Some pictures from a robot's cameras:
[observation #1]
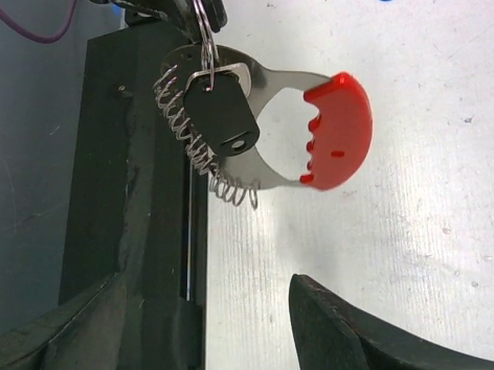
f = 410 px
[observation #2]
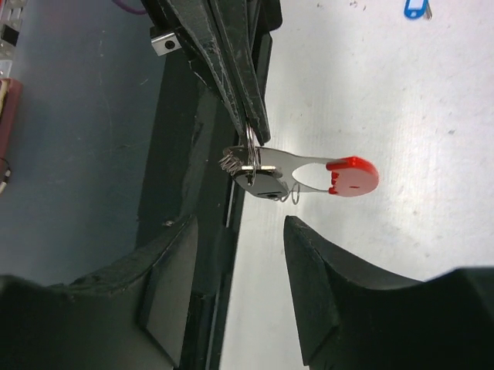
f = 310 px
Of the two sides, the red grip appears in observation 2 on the right.
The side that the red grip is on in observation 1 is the right.
